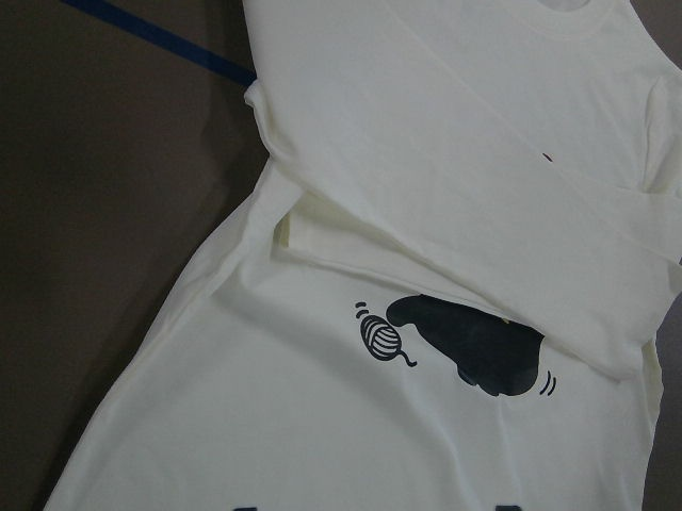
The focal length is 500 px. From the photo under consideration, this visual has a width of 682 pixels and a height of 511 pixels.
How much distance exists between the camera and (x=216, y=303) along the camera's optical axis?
0.896 ft

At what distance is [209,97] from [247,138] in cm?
3.0

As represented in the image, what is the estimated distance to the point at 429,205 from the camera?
345 millimetres

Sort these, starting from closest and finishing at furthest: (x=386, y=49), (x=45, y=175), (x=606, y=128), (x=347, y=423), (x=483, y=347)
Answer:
(x=45, y=175) < (x=347, y=423) < (x=386, y=49) < (x=483, y=347) < (x=606, y=128)

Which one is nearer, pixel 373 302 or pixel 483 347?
pixel 373 302

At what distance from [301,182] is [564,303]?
0.248 m

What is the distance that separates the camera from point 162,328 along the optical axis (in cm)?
25.8

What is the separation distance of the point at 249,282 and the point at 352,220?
0.077 metres

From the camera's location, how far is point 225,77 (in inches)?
11.00

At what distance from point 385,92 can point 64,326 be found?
0.775 feet

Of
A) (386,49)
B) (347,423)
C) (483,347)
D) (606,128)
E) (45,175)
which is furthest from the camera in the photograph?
(606,128)

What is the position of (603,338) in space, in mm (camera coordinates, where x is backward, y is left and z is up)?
(-427, -226, -69)

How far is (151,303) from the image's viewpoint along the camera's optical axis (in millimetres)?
257

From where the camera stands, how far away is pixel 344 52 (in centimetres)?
31.7

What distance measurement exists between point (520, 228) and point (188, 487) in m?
0.293

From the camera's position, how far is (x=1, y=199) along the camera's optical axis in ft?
0.744

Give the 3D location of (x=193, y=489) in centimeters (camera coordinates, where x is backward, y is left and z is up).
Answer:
(-26.4, 7.9, -12.3)

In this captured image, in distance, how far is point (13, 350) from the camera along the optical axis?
0.747 ft

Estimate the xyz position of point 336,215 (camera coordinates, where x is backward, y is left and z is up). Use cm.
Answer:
(-30.8, 0.3, 2.7)

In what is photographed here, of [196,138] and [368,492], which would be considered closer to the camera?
[196,138]

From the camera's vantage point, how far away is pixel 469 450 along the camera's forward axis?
35.6cm

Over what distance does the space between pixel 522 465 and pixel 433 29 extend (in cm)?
33.4

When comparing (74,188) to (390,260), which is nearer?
(74,188)
